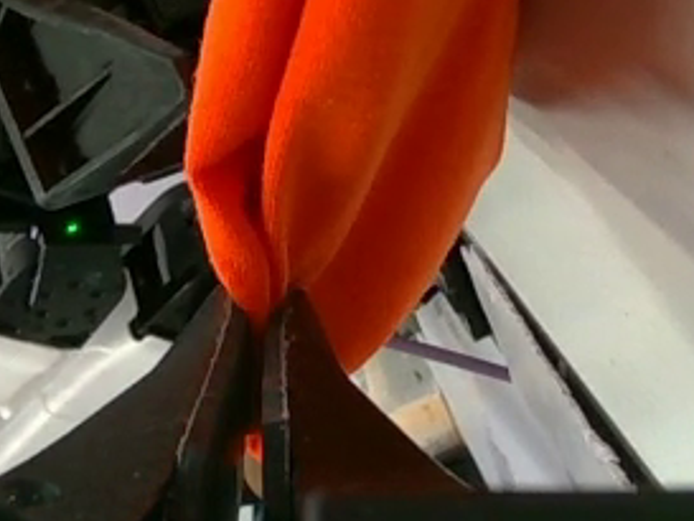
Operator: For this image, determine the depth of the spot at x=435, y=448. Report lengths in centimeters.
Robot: About 104.2 cm from the camera.
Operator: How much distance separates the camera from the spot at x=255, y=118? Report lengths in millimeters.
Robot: I'd estimate 128 mm.
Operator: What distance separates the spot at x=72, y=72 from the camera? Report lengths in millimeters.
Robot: 305 mm from the camera.
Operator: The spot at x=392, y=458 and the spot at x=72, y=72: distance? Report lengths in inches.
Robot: About 9.8 in.
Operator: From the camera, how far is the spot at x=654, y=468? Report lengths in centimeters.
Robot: Roughly 27.6 cm from the viewpoint.
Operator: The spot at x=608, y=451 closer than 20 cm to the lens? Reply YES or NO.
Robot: NO
